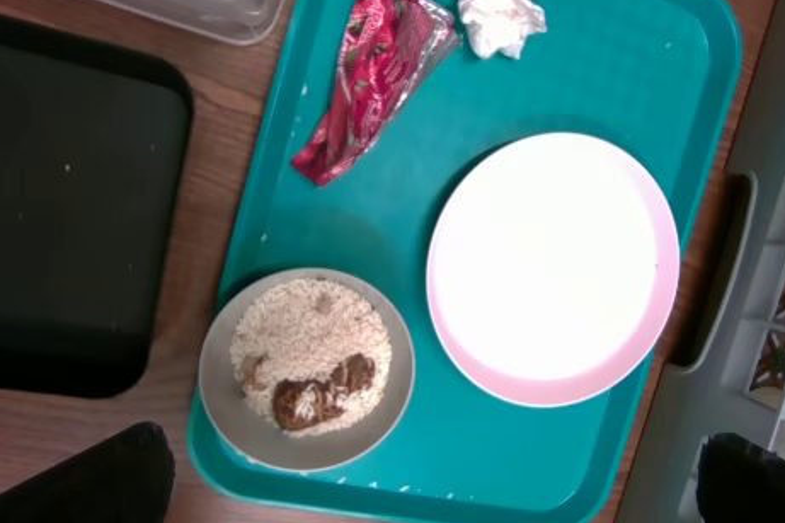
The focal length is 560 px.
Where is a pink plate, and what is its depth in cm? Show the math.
Position in the image: (550, 281)
Edge pixels: (490, 393), (614, 146)
Size in pixels = sqrt((614 - 490)^2 + (393 - 146)^2) = 276 px
Real size ≈ 18.8 cm
Depth = focal length * real size / size in pixels = 560 * 18.8 / 276 = 38.1 cm
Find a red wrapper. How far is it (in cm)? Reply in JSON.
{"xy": [399, 38], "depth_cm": 32.9}
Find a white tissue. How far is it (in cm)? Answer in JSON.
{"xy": [501, 17], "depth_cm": 33.8}
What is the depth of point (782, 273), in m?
0.36
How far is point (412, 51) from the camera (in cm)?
32.8
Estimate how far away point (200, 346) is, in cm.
34.2
